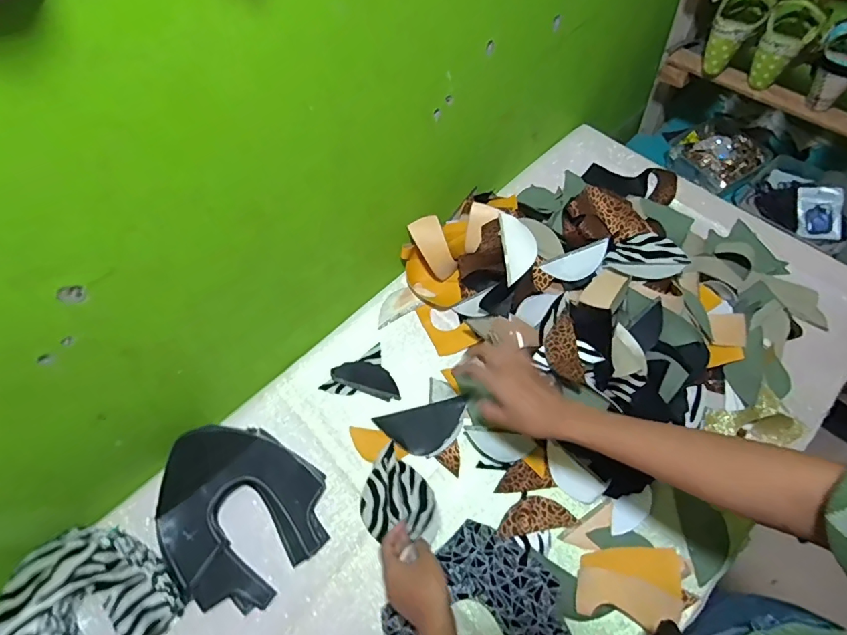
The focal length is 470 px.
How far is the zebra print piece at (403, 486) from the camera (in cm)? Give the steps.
Edge pixels: (390, 442), (389, 531)
True size ≈ 11.7 cm
Size in the image = √((390 − 389)² + (531 − 442)²) = 89 px
Distance from the camera = focal length × true size / size in the image = 470 × 11.7 / 89 = 61.8 cm
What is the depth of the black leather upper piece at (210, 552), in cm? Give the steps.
Edge pixels: (243, 429), (245, 614)
True size ≈ 24.1 cm
Size in the image = √((245 − 243)² + (614 − 429)²) = 185 px
Distance from the camera = focal length × true size / size in the image = 470 × 24.1 / 185 = 61.2 cm
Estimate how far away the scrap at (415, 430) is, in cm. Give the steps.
Edge pixels: (374, 424), (468, 399)
True size ≈ 13.7 cm
Size in the image = √((468 − 374)² + (424 − 399)²) = 97 px
Distance from the camera = focal length × true size / size in the image = 470 × 13.7 / 97 = 66.4 cm
